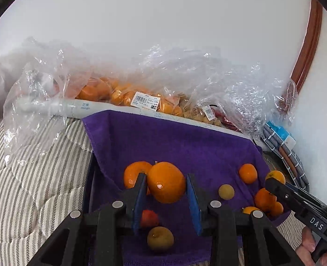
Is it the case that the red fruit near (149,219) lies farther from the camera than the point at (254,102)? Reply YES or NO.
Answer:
NO
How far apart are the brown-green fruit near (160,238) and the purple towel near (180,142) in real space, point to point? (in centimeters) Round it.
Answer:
17 centimeters
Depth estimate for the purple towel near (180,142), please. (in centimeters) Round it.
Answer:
25 centimeters
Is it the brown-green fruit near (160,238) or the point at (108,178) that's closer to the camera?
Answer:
The brown-green fruit near (160,238)
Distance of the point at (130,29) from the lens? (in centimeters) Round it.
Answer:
27 centimeters
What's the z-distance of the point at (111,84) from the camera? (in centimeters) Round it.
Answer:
31 centimeters
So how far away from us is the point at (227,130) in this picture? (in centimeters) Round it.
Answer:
32 centimeters
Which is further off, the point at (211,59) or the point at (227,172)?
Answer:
The point at (211,59)
